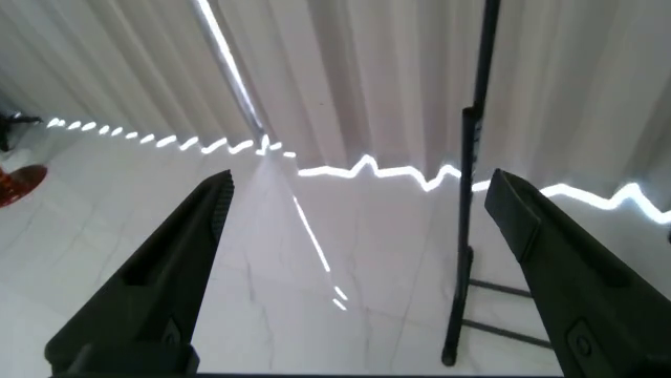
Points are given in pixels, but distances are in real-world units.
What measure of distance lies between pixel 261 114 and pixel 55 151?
5.068 feet

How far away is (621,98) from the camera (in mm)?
988

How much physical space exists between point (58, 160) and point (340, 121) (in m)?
1.876

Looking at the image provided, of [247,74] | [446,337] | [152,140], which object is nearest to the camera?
[446,337]

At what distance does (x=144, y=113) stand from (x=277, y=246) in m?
1.170

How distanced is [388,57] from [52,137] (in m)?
2.376

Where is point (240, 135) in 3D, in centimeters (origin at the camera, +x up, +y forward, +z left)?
(27.8, 180.6, 47.8)

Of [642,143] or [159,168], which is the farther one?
[159,168]

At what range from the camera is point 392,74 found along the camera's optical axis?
1248 mm

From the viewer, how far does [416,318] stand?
109.9cm

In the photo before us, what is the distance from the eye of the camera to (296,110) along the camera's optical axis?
149.0cm

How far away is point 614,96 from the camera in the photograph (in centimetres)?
98.7

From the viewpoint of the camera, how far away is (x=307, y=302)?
3.946 feet

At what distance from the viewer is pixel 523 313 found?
41.20 inches

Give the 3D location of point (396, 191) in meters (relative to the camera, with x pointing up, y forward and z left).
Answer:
(-0.013, 1.452, -0.278)

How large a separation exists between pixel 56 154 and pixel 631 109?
9.451 feet

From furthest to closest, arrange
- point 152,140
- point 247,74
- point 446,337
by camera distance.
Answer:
point 152,140 → point 247,74 → point 446,337

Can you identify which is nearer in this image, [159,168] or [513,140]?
[513,140]

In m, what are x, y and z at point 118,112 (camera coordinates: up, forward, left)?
(0.449, 2.020, 1.259)

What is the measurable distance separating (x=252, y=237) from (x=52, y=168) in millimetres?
1544

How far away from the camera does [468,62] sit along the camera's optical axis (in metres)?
1.077

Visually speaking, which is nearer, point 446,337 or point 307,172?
point 446,337

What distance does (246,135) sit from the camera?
1794mm
